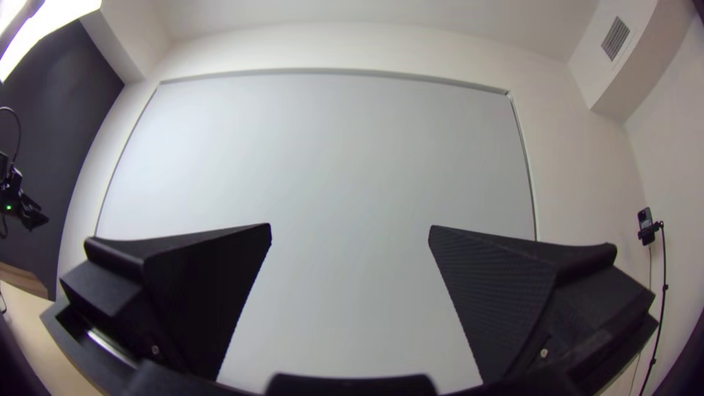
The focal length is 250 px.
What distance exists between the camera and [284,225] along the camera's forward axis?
28.49 inches

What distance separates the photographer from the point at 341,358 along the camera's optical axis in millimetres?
536

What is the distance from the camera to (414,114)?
887 millimetres

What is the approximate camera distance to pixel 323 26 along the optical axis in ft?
3.846

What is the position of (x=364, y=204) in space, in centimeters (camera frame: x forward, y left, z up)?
(74.0, -3.9, -11.1)

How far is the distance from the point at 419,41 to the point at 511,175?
0.754m

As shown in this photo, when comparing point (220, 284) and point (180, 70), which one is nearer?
point (220, 284)

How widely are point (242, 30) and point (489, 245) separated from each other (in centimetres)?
159.9

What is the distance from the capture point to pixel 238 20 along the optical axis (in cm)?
119.7

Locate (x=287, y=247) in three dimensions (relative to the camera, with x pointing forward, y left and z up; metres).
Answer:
(0.691, 0.182, -0.232)

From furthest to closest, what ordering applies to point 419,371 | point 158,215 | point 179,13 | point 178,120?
point 179,13
point 178,120
point 158,215
point 419,371

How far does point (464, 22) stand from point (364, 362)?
59.32 inches

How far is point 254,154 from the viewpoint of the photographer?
844 mm

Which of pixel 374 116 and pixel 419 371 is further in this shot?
pixel 374 116

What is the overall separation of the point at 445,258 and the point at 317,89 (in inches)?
37.80

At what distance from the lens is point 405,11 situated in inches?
42.87

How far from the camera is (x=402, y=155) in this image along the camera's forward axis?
2.661ft

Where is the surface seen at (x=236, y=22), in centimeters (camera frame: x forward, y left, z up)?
(120.7, 67.9, 86.4)

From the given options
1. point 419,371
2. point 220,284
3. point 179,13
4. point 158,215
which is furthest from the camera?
point 179,13

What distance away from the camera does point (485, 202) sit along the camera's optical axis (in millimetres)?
722

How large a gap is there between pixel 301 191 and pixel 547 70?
4.642 feet

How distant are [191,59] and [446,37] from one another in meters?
1.432
